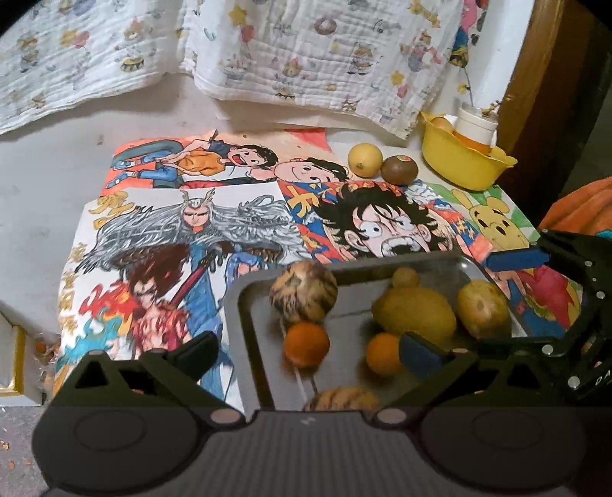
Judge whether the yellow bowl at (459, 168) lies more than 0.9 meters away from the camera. No
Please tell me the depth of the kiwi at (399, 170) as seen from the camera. 0.416 meters
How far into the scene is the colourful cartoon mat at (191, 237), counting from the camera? 0.271 meters
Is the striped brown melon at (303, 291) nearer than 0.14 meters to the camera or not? No
